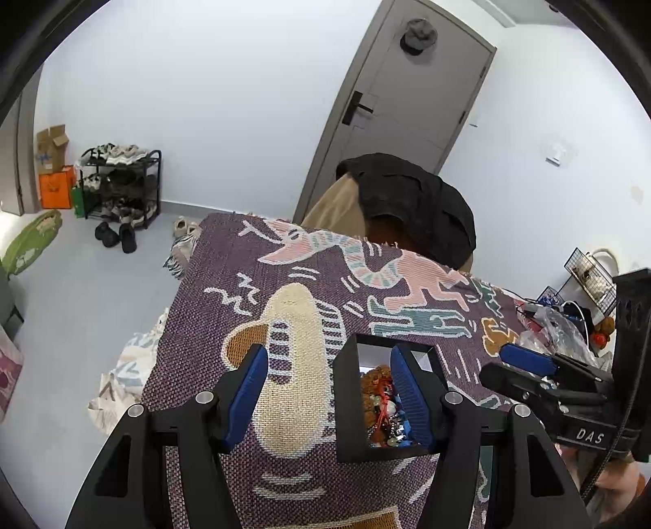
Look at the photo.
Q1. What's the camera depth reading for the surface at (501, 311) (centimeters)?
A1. 52.8

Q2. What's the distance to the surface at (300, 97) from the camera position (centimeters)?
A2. 118.6

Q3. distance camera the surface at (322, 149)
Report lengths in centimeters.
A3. 143.8

